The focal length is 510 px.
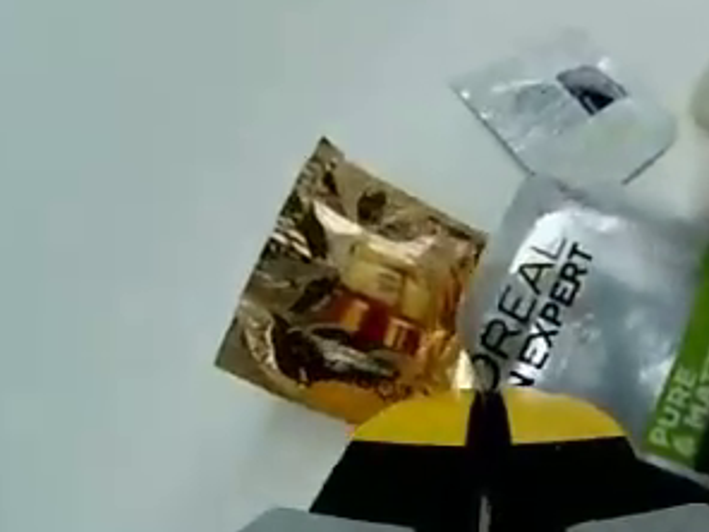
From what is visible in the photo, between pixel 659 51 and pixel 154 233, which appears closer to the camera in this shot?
pixel 154 233

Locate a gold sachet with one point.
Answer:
[346,279]

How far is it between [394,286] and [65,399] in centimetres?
10.4

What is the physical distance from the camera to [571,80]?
6.46 inches

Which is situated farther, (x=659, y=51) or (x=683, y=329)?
(x=659, y=51)

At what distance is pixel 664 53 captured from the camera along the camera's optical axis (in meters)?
0.169

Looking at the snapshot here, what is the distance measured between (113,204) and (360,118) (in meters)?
0.087

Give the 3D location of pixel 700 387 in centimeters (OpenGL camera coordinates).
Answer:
(9.2, -3.8, -11.4)

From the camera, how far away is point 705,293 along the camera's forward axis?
12.1 cm

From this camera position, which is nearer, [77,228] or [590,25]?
[77,228]

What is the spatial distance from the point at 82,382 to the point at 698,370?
17.4cm

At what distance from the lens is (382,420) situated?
0.097m

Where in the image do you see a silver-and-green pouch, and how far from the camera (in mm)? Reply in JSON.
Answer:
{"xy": [614, 315], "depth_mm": 126}

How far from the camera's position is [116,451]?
12.5 cm

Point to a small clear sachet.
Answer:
[566,106]

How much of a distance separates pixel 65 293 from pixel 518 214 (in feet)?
0.466

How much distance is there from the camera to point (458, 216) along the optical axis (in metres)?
0.145

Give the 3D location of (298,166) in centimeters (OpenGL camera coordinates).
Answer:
(-1.8, 3.0, -15.5)

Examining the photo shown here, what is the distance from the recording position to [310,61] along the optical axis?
0.561ft

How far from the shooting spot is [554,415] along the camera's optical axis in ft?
0.292

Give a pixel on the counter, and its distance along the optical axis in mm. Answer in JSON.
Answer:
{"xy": [87, 63], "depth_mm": 177}
